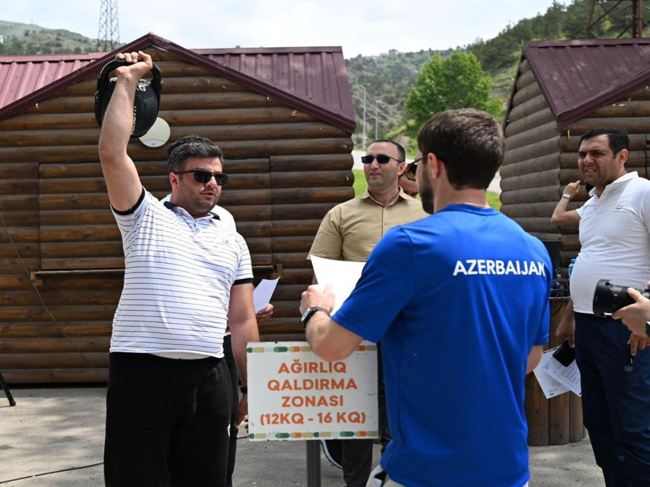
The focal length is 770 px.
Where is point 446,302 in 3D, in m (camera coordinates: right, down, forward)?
(0.34, 0.16, 2.13)

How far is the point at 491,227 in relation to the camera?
2212 millimetres

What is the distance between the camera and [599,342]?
4.52 m

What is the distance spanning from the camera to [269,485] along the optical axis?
5268 mm

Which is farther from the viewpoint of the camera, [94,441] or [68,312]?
[68,312]

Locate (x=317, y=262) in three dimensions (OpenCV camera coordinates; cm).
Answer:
(-3, 7, 269)

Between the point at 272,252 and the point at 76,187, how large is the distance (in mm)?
2233

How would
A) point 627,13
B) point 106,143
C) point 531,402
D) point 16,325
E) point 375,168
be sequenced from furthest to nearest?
point 627,13 → point 16,325 → point 531,402 → point 375,168 → point 106,143

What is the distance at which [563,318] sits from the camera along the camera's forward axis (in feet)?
17.4

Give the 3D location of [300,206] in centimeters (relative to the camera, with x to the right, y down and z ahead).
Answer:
(-27, -41, 841)

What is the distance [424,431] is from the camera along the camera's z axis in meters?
2.16

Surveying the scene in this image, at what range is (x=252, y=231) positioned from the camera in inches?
328

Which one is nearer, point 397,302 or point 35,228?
point 397,302

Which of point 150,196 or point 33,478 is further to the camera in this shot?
point 33,478

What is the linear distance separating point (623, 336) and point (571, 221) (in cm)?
197

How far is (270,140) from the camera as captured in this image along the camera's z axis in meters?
8.39

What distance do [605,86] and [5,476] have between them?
23.2 feet

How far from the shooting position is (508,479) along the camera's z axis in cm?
219

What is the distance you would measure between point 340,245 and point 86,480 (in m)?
2.45

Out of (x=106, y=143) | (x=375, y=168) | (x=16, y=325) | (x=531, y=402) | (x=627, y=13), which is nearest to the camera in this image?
(x=106, y=143)

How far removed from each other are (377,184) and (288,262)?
362 cm

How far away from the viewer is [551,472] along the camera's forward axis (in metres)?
5.50

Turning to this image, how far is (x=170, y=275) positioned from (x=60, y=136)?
222 inches
